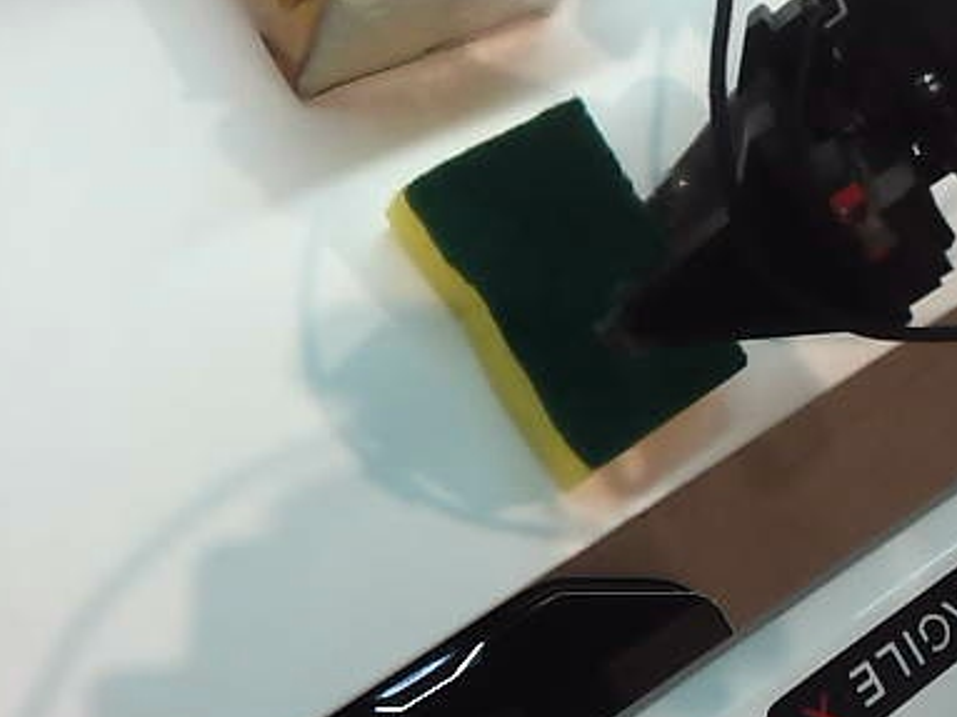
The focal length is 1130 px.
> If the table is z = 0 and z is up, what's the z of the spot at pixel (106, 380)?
~0 millimeters.
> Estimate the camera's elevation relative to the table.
~340 millimeters.
